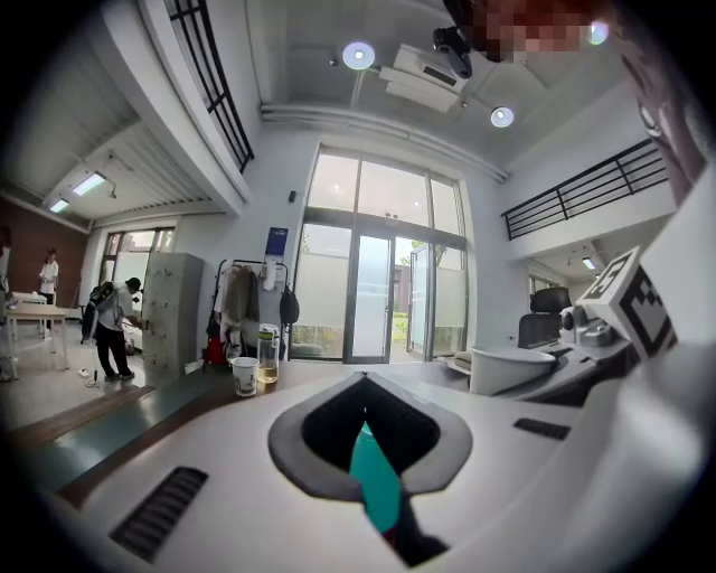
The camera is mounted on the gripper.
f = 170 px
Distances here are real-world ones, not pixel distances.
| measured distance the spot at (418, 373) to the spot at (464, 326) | 3.29 m |
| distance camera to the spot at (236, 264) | 2.06 m |
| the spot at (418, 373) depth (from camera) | 0.62 m |
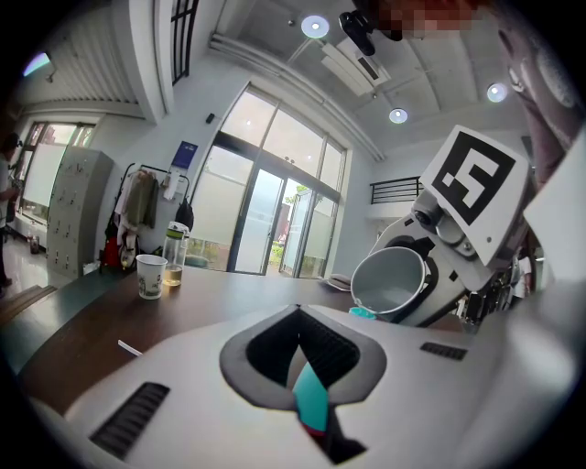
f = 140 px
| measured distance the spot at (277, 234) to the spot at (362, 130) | 3.97 m |
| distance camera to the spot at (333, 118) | 3.14 m |
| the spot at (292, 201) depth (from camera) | 3.45 m |
